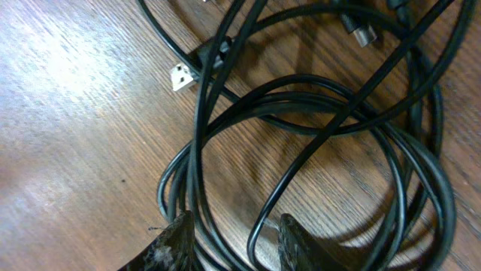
> What translation of the gripper, in its own frame, lands the fingertips on the silver connector @ <183, 80> in inches?
left 1.1, then up 1.8, then forward 1.9
